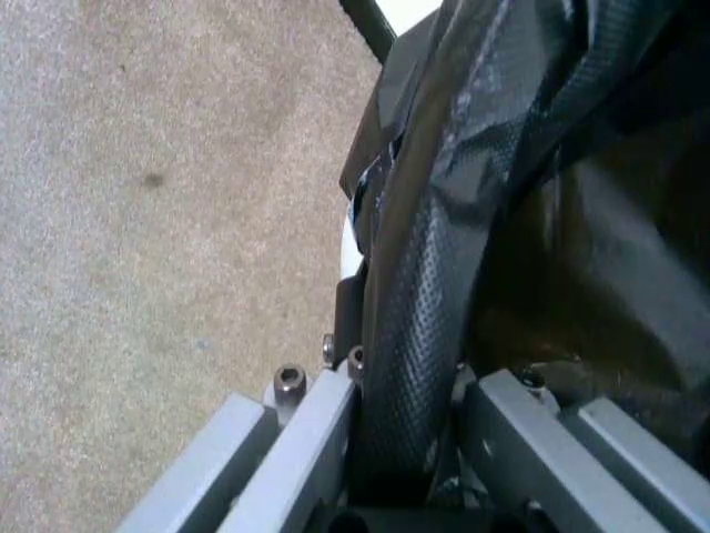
Along the camera's viewing axis, the spot at <282, 349> is 52.9 cm out.
Between the spot at <34, 501> and the spot at <276, 146>, the one that lies farther from the camera is the spot at <276, 146>.
The spot at <143, 307> sits 40.9 cm from the camera.
The distance from the camera to the spot at <84, 86> is 35.7 cm.
